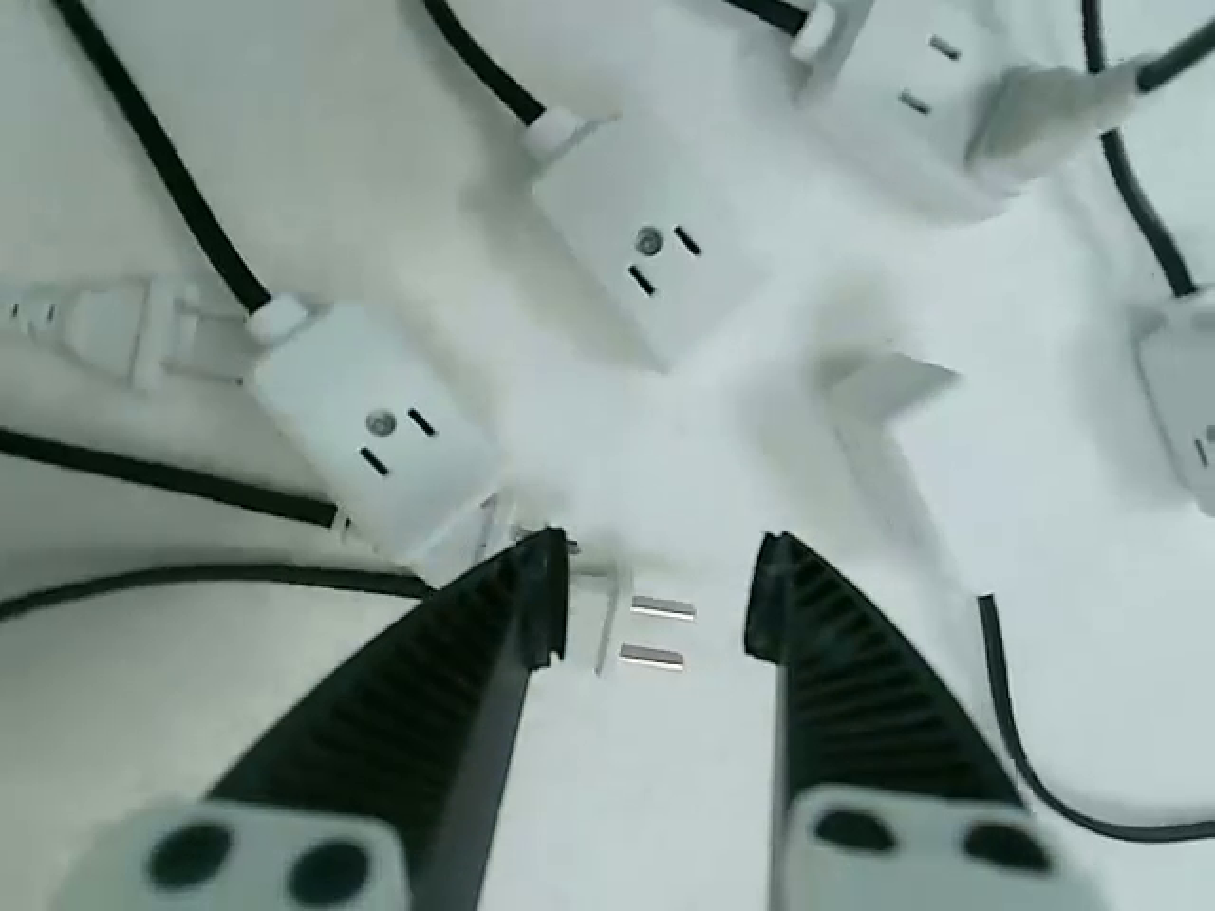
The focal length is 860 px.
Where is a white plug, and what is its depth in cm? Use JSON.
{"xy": [137, 331], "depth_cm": 17.7}
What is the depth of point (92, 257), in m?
0.18
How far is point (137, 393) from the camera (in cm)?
18.1
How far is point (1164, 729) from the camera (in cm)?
22.2
